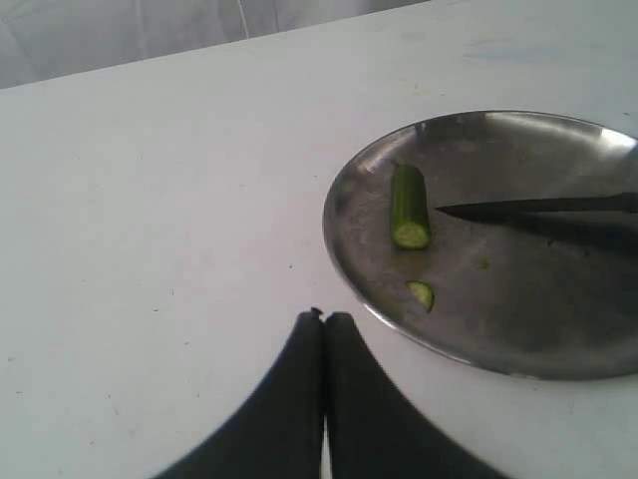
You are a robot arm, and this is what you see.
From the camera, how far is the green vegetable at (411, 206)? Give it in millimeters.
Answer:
335 mm
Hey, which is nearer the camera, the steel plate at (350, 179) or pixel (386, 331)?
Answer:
Pixel (386, 331)
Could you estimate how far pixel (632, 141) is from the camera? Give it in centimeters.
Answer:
37 cm
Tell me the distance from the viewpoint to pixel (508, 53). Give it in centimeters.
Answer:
58 cm
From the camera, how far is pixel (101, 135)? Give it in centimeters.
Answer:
53 cm
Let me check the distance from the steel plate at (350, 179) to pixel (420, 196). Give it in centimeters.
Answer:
7 cm
